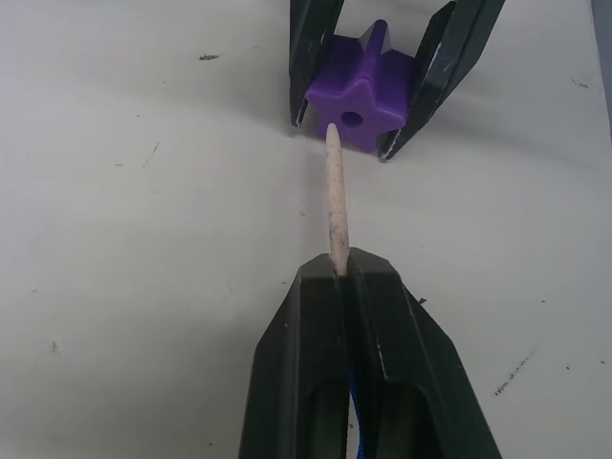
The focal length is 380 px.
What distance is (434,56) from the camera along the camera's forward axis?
111 millimetres

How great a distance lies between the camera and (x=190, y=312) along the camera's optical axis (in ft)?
0.348

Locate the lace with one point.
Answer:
[334, 201]

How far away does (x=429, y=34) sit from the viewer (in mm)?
119

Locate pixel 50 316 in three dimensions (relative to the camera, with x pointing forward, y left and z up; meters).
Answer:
(0.103, 0.071, -0.024)

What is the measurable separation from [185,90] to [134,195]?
0.152ft

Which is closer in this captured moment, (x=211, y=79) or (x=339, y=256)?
(x=339, y=256)

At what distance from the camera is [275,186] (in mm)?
125

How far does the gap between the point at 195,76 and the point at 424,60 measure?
0.083 meters

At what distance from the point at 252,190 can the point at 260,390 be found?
2.96 inches

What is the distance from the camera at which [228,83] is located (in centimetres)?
14.3

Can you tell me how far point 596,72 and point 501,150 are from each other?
69 millimetres

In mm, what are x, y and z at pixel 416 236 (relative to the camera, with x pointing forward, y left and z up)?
(123, -36, -3)

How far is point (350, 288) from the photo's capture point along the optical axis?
7.7 centimetres

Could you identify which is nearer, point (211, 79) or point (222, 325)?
point (222, 325)

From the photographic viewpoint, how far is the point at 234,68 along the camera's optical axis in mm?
146

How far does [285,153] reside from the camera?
0.431 ft

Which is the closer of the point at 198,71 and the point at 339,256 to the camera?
the point at 339,256
